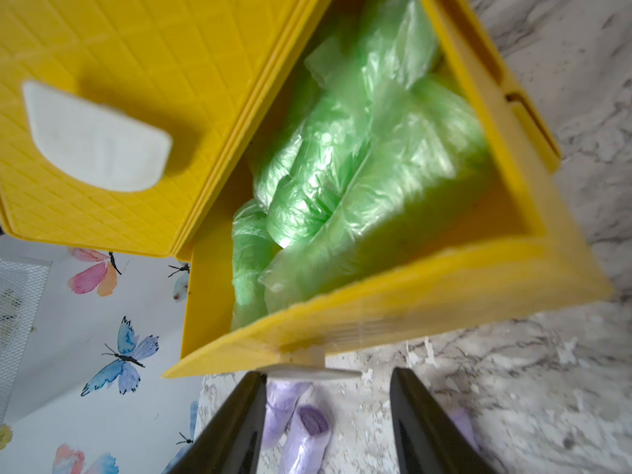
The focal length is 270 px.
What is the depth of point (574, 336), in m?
0.13
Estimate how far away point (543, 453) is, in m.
0.13
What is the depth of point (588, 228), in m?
0.13
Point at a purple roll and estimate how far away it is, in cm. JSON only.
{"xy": [310, 431], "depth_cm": 22.4}
